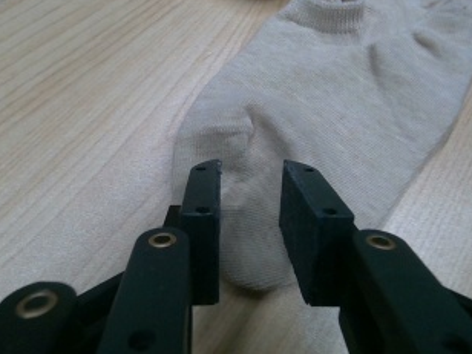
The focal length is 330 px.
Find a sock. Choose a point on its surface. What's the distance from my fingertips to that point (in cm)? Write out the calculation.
Where the fingertips would meet: pixel (247, 192), depth ≈ 11.4 cm
Sock: pixel (337, 95), depth ≈ 12.5 cm
Forward = object depth - fingertip depth = 12.5 - 11.4 = 1.1 cm
Right of the fingertips ≈ 3.5 cm
Down from the fingertips ≈ -3.6 cm
Straight-line distance = √(forward² + right² + down²) = √(1.1² + 3.5² + (-3.6)²) = 5.1 cm
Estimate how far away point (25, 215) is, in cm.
11.3
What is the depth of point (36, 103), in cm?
13.1
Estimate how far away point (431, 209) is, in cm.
12.0
